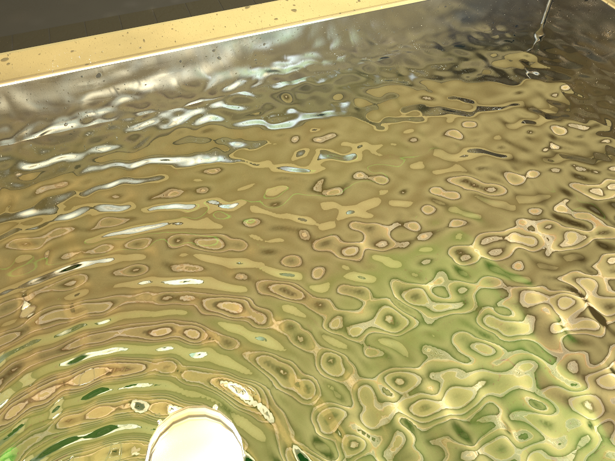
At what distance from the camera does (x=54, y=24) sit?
2.42 m

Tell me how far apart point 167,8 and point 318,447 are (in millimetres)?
2383

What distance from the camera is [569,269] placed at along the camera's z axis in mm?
730

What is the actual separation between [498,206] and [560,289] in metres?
0.16

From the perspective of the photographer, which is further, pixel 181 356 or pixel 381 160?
pixel 381 160

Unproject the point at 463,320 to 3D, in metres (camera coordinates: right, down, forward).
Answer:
(0.20, 0.13, 0.69)

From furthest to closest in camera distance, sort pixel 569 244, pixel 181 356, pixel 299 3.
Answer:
pixel 299 3 > pixel 569 244 > pixel 181 356

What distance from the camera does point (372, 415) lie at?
608mm

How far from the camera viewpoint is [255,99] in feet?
3.25

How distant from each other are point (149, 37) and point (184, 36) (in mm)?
60

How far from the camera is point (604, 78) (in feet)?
3.35

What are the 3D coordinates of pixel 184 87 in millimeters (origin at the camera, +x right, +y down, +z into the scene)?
(-222, -242, 959)

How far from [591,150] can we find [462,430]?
55 centimetres

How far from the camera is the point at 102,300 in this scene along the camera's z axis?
708 mm

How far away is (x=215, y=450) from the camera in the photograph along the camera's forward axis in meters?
0.27

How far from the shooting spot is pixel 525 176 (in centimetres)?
85

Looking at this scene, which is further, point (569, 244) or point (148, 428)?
point (569, 244)

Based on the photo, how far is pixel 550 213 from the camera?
31.4 inches

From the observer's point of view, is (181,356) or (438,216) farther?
(438,216)

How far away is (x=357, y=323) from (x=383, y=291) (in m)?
0.06

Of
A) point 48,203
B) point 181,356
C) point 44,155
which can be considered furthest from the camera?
point 44,155

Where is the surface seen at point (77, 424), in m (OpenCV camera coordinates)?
(-0.26, 0.23, 0.61)

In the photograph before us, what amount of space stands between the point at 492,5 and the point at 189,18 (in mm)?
598
